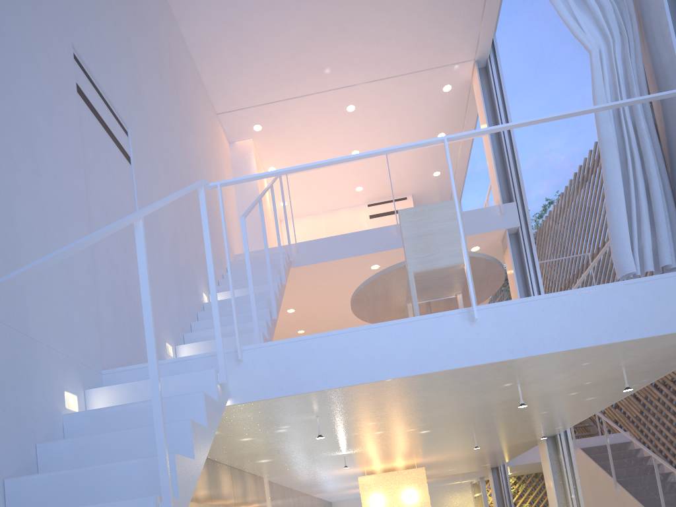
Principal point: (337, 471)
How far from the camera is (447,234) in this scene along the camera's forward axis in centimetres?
168

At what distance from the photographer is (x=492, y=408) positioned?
7.03ft

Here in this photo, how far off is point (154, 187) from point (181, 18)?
1.51m

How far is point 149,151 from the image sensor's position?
7.42 feet

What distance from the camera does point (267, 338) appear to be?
2.27m

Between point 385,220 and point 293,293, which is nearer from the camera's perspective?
point 293,293

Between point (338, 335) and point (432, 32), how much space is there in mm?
2938

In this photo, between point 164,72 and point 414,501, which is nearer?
point 164,72

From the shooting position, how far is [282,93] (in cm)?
358

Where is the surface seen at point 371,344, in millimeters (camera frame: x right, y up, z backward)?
(95, 357, -1518)

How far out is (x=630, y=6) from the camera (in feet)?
5.43

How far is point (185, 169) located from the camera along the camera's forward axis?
2.74 meters

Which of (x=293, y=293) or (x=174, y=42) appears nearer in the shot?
(x=174, y=42)

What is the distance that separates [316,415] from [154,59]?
2.01 metres

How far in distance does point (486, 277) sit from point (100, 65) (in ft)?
5.14

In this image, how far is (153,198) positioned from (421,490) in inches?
86.2

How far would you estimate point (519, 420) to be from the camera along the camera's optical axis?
8.30 feet

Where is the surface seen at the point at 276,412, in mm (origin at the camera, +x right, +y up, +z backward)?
(-195, 186, -1714)

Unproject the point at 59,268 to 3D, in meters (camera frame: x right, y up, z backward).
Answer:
(-0.74, 0.54, -1.44)

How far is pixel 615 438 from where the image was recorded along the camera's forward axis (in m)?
5.17

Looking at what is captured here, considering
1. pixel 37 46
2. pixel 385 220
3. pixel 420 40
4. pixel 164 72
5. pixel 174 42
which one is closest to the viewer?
pixel 37 46

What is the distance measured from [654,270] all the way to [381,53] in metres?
2.80

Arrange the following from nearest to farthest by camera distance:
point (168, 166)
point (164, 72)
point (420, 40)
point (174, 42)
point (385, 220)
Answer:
point (168, 166)
point (164, 72)
point (174, 42)
point (420, 40)
point (385, 220)
